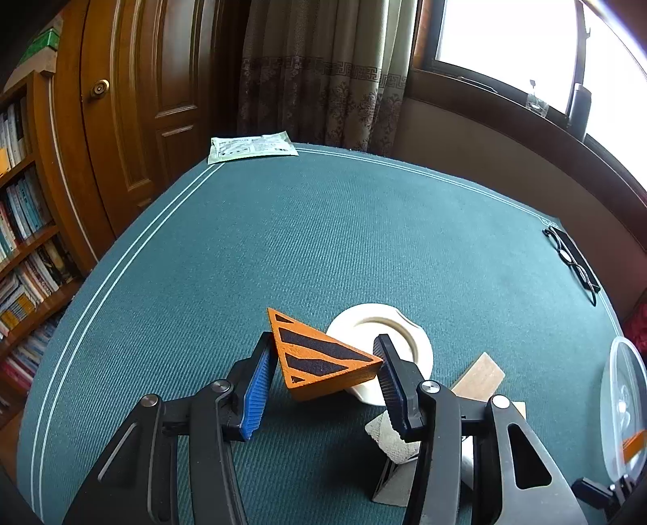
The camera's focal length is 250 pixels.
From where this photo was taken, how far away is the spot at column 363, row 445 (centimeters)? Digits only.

11.4

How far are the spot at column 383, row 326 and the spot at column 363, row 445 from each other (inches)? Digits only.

2.9

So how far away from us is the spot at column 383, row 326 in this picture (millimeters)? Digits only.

150

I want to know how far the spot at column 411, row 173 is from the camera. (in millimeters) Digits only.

374

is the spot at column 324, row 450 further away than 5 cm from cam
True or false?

true

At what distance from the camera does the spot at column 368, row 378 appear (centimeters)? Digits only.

10.6

